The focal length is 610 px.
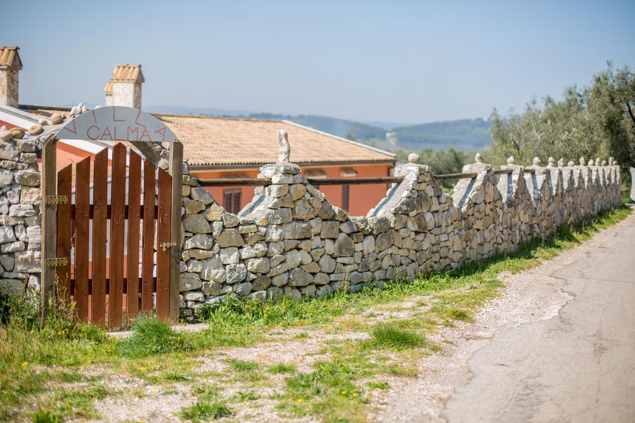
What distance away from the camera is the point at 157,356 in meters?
5.79

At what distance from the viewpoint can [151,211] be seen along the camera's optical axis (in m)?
6.88

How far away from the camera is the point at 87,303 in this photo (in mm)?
6551

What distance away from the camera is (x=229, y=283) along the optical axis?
7.49 meters

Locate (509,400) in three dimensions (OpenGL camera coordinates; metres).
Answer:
(1.63, -1.61, -5.16)

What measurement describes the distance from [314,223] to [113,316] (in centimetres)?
292

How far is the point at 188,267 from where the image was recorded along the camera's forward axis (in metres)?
7.21

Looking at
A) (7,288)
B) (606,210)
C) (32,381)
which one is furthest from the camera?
(606,210)

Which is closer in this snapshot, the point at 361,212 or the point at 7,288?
the point at 7,288

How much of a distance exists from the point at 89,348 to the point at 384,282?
15.6ft

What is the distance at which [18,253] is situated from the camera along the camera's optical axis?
633 centimetres

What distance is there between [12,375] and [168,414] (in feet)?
4.88

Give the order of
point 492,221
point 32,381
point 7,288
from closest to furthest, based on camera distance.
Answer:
1. point 32,381
2. point 7,288
3. point 492,221

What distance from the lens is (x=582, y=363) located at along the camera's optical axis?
614cm

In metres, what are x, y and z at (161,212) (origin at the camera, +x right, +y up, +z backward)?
(-1.78, -0.01, -6.93)

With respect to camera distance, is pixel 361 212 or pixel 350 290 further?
pixel 361 212

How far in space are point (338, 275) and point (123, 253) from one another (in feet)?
10.5

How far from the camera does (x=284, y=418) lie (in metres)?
4.60

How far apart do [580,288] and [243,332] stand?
5.97 metres

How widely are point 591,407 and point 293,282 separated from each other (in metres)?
4.10

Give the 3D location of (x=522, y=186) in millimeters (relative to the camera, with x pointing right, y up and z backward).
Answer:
(4648, 577, -13750)

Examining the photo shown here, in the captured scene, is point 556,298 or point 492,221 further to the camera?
point 492,221

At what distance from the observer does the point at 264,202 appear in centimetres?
796
